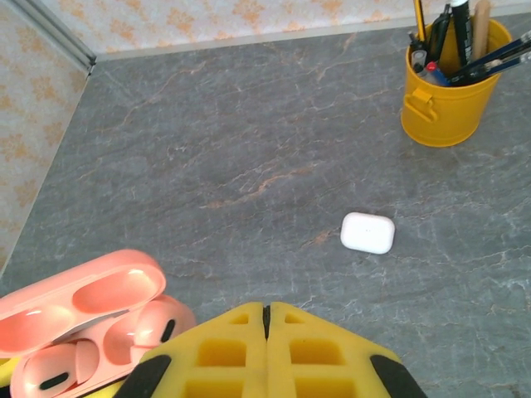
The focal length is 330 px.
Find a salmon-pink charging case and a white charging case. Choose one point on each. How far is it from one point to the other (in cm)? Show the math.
Salmon-pink charging case: at (80, 327), depth ≈ 10.9 cm
White charging case: at (366, 232), depth ≈ 37.6 cm
Difference in the image plane ≈ 17.7 cm
Depth difference = 37.6 - 10.9 = 26.7 cm
Total distance = √(difference in the image plane² + depth difference²) = √(17.7² + 26.7²) = 32.0 cm
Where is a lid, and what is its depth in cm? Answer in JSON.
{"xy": [117, 282], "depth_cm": 10.8}
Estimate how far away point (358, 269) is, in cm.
38.2
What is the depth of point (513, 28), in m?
0.442
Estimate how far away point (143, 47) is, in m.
0.698
